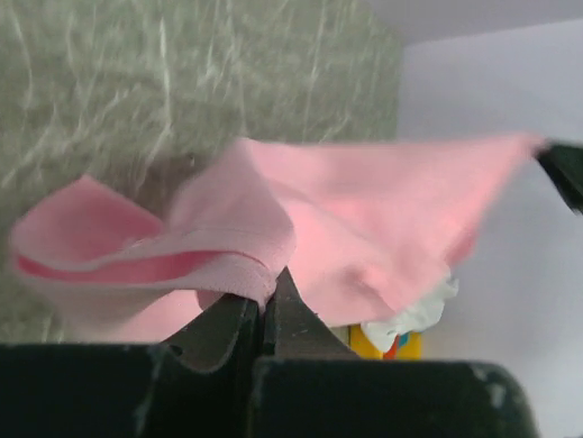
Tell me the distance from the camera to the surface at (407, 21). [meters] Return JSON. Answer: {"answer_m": 0.823}
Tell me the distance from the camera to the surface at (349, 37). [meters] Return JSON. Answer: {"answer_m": 0.710}
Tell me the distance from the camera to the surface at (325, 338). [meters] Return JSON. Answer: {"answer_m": 0.083}
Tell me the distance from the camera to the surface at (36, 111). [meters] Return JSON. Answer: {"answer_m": 0.297}
